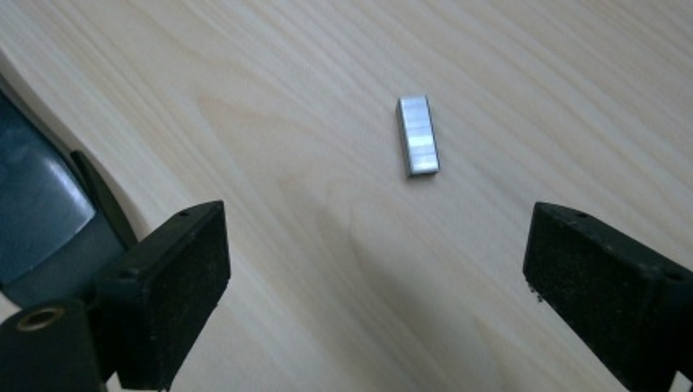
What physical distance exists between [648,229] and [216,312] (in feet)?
0.608

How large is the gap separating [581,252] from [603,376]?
0.328 feet

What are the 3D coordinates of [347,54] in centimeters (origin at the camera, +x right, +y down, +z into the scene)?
(0.1, -6.8, 17.1)

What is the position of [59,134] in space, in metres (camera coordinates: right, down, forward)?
(-0.133, -0.028, 0.164)

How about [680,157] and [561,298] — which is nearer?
[561,298]

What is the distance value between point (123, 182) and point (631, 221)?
0.733 feet

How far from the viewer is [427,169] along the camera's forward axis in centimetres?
14.7

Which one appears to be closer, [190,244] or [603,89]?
[190,244]

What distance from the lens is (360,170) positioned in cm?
15.8

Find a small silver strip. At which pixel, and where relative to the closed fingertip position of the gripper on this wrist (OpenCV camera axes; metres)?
(417, 136), offset (0.022, -0.032, 0.038)

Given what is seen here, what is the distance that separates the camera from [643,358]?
0.062 meters

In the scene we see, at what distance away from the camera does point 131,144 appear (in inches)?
6.38

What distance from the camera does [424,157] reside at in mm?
148

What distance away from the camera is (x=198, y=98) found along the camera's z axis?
16.7 cm

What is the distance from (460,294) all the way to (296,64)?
12.8cm

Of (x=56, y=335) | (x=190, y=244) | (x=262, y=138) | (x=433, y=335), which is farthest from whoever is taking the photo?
(x=262, y=138)

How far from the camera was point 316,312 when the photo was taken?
144 mm

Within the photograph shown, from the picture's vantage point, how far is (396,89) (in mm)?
167
